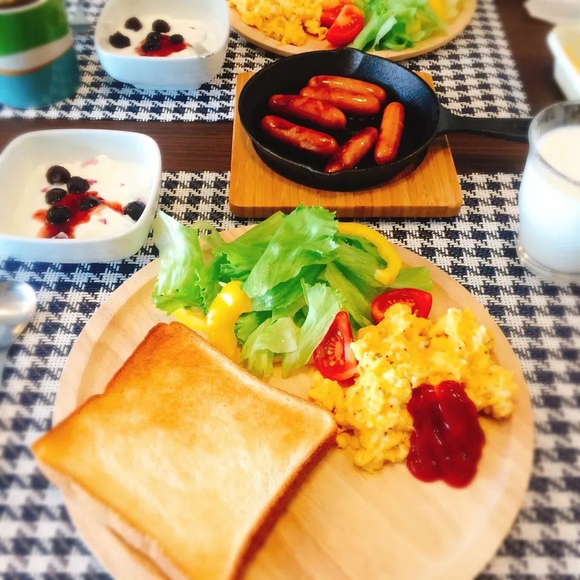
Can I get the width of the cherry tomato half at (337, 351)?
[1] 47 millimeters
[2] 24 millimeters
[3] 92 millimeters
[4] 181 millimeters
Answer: [2] 24 millimeters
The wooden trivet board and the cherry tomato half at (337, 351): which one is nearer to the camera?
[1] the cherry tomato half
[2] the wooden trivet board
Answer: [1] the cherry tomato half
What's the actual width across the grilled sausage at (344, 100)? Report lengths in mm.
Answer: 16 millimeters
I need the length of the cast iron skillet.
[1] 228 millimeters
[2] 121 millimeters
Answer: [1] 228 millimeters
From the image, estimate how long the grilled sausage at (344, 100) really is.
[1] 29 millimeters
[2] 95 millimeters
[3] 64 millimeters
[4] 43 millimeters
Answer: [3] 64 millimeters
